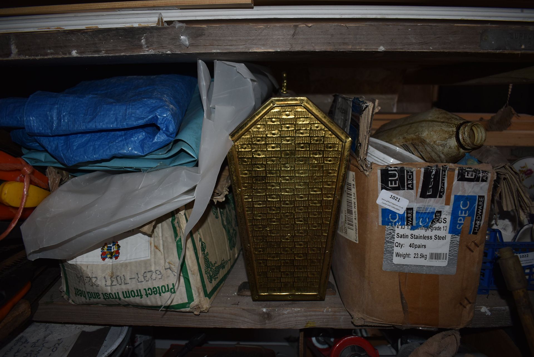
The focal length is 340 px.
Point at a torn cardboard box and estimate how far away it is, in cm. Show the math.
Pixel: (410, 240)
Endpoints: (372, 116), (409, 325)
Span in pixels = sqrt((409 - 372)^2 + (325 - 116)^2) = 212 px
Actual span ≈ 30.4 cm
Distance = focal length * actual span / span in pixels = 340 * 30.4 / 212 = 48.8 cm
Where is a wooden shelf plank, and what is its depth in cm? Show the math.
Pixel: (239, 312)
Endpoints: (37, 312), (508, 312)
Span in pixels = 508 - 37 = 471 px
Actual span ≈ 76.6 cm
Distance = focal length * actual span / span in pixels = 340 * 76.6 / 471 = 55.3 cm
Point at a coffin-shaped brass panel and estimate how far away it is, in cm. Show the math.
Pixel: (289, 196)
Endpoints: (287, 299), (289, 97)
Span in pixels = sqrt((289 - 287)^2 + (299 - 97)^2) = 202 px
Actual span ≈ 29.3 cm
Distance = focal length * actual span / span in pixels = 340 * 29.3 / 202 = 49.3 cm
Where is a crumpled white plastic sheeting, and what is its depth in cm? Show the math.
Pixel: (153, 188)
Endpoints: (31, 259), (273, 84)
Span in pixels = sqrt((273 - 31)^2 + (259 - 84)^2) = 299 px
Actual span ≈ 42.0 cm
Distance = focal length * actual span / span in pixels = 340 * 42.0 / 299 = 47.8 cm
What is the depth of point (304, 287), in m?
0.56
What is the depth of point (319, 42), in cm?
41.4
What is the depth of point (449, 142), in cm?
51.2
